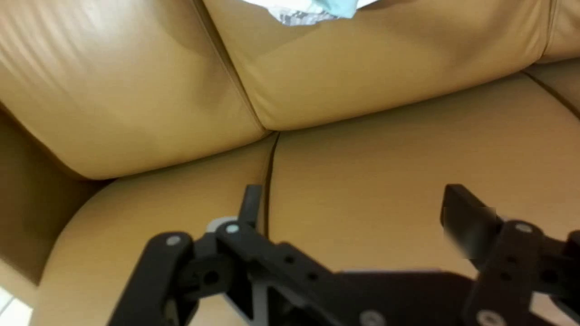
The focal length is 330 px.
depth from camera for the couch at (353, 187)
The couch at (353, 187) is at a depth of 642 millimeters.
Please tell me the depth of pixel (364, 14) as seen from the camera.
Pixel (364, 14) appears at a camera distance of 577 millimeters.
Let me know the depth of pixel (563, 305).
From where the picture was taken, pixel (563, 305) is about 113 millimeters away.
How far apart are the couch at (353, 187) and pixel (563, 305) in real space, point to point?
The distance separating the couch at (353, 187) and pixel (563, 305) is roughly 530 millimeters.
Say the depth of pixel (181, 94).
The range from the camera to pixel (181, 94) is 711 millimeters.
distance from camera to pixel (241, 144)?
Measured from the camera, pixel (241, 144) is 816 millimeters away.
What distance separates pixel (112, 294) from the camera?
The distance between the lens and pixel (112, 294) is 683 millimeters.
